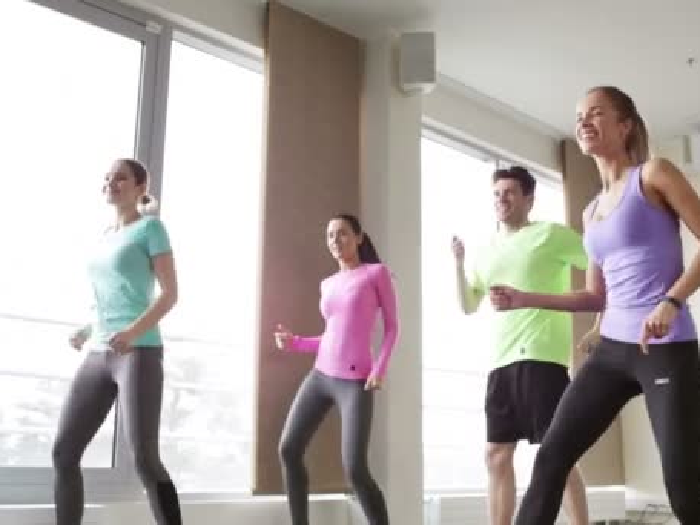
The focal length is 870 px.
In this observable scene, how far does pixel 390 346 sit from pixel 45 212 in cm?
131

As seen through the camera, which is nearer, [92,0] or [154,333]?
[154,333]

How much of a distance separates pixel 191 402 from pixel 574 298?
2623mm

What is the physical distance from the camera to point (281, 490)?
327 cm

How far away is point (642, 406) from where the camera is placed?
530 cm

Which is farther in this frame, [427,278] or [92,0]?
[427,278]

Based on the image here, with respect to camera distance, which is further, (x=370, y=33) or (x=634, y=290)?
(x=370, y=33)

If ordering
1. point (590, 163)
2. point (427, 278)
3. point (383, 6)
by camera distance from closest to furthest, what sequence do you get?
point (383, 6) → point (427, 278) → point (590, 163)

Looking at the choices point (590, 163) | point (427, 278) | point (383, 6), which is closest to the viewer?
point (383, 6)

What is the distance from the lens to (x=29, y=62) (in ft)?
10.3

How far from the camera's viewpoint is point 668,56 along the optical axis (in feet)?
13.9

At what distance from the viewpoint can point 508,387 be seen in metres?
2.66

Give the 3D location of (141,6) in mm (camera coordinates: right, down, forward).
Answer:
(-786, -966, 3282)

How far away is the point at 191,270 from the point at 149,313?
119 centimetres

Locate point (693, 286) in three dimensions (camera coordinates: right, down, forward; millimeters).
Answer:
(647, 45, 1646)

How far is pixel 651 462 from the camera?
5117 millimetres

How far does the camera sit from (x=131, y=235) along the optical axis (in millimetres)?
2446

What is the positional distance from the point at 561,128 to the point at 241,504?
3.15 m

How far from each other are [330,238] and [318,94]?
0.90 metres

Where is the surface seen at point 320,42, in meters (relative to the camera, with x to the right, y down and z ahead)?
(-0.13, -0.96, 3.80)

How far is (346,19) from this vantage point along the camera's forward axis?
3.85 meters

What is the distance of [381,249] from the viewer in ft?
12.3

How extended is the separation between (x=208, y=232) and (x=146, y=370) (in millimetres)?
1391
